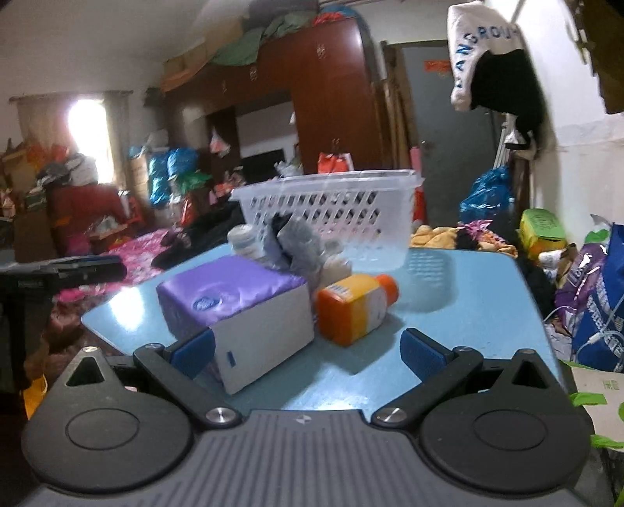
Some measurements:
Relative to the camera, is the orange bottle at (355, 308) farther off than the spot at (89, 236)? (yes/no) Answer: no
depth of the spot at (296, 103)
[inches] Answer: 98 inches
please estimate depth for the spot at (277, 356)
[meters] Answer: 0.23 meters
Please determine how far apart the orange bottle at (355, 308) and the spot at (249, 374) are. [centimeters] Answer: 10 centimeters
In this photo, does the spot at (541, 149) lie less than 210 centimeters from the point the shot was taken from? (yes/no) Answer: yes
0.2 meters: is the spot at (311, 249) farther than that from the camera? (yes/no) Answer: yes
